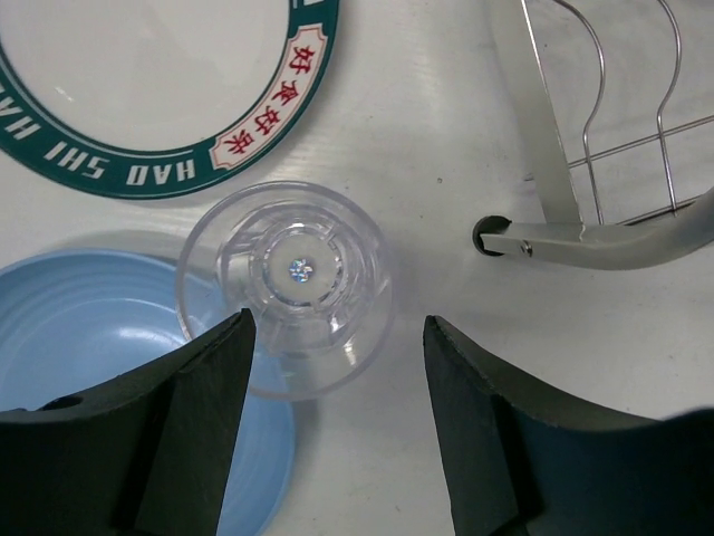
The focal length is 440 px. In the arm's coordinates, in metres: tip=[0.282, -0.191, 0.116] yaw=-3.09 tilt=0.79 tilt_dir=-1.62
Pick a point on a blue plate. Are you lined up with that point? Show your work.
Blue plate: at (90, 336)
Where the gripper would land if it went straight down: (328, 285)
Error right in the picture ≈ -0.133 m
Error up in the picture ≈ -0.029 m
Picture right, in the arm's axes = (cos(yaw), sin(yaw)) = (cos(-3.09), sin(-3.09)) = (-0.999, -0.052)
Picture up, in the arm's axes = (-sin(yaw), cos(yaw)) = (0.052, -0.999)
Move = error right × picture right + error up × picture up = -0.133 × (-0.999, -0.052) + (-0.029) × (0.052, -0.999) = (0.131, 0.036) m
Target = tip + move = (0.282, -0.191) + (0.131, 0.036) = (0.413, -0.155) m
Length of the move = √(0.131² + 0.036²) = 0.136 m
Lined up (within 0.02 m)? 0.136 ≥ 0.02, so no
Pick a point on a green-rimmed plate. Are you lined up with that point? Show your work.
Green-rimmed plate: at (169, 91)
Where the gripper would land if it went straight down: (328, 285)
Error right in the picture ≈ -0.086 m
Error up in the picture ≈ 0.106 m
Picture right, in the arm's axes = (cos(yaw), sin(yaw)) = (cos(-3.09), sin(-3.09)) = (-0.999, -0.052)
Picture up, in the arm's axes = (-sin(yaw), cos(yaw)) = (0.052, -0.999)
Move = error right × picture right + error up × picture up = -0.086 × (-0.999, -0.052) + 0.106 × (0.052, -0.999) = (0.091, -0.101) m
Target = tip + move = (0.282, -0.191) + (0.091, -0.101) = (0.373, -0.292) m
Length of the move = √(0.091² + (-0.101)²) = 0.136 m
Lined up (within 0.02 m)? 0.136 ≥ 0.02, so no
